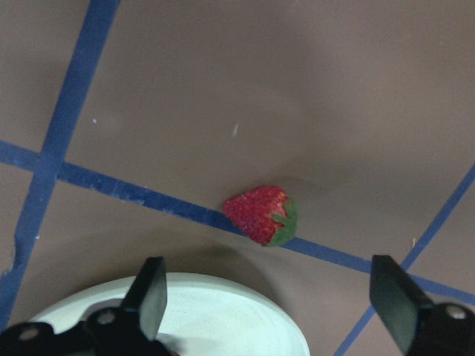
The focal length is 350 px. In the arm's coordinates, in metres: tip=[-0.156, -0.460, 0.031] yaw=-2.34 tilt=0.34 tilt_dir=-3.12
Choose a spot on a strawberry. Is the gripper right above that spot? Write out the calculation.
Strawberry: at (261, 215)
Spot straight below the gripper: (260, 243)
Offset right in the image ≈ 0.001 m
Offset up in the image ≈ 0.015 m
Image right, in the arm's axes = (cos(yaw), sin(yaw)) = (cos(-2.34), sin(-2.34)) = (-0.696, -0.718)
Image up, in the arm's axes = (-sin(yaw), cos(yaw)) = (0.718, -0.696)
Move = offset right × image right + offset up × image up = 0.001 × (-0.696, -0.718) + 0.015 × (0.718, -0.696) = (0.010, -0.011) m
New position = tip + move = (-0.156, -0.460) + (0.010, -0.011) = (-0.146, -0.471) m
Length of the move = √(0.010² + (-0.011)²) = 0.015 m
Lined up (within 0.02 m)? 0.015 < 0.02, so yes
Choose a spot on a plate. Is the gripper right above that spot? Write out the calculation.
Plate: at (215, 315)
Spot straight below the gripper: (260, 243)
Offset right in the image ≈ -0.024 m
Offset up in the image ≈ -0.062 m
Image right, in the arm's axes = (cos(yaw), sin(yaw)) = (cos(-2.34), sin(-2.34)) = (-0.696, -0.718)
Image up, in the arm's axes = (-sin(yaw), cos(yaw)) = (0.718, -0.696)
Move = offset right × image right + offset up × image up = -0.024 × (-0.696, -0.718) + (-0.062) × (0.718, -0.696) = (-0.028, 0.060) m
New position = tip + move = (-0.156, -0.460) + (-0.028, 0.060) = (-0.184, -0.400) m
Length of the move = √((-0.028)² + 0.060²) = 0.066 m
Lined up (within 0.02 m)? 0.066 ≥ 0.02, so no
